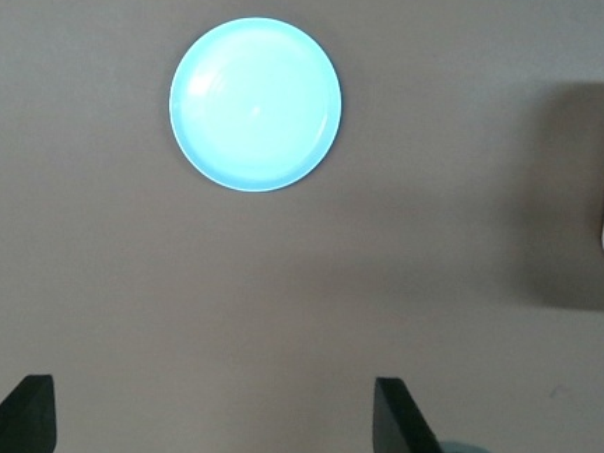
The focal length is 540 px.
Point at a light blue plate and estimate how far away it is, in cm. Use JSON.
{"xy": [253, 99], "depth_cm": 60.3}
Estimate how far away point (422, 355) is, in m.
0.646
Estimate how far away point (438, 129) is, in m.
0.607
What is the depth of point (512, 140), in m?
0.606
